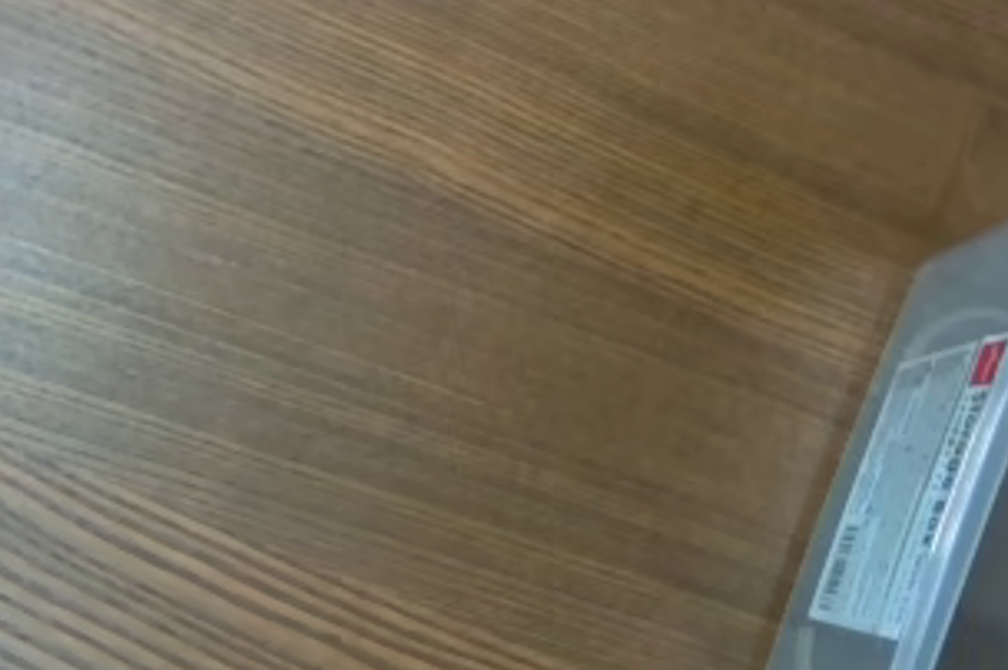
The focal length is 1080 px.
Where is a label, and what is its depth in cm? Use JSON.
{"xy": [886, 538], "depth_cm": 26.7}
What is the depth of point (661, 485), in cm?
33.4
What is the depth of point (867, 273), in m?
0.342
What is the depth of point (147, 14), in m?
0.321
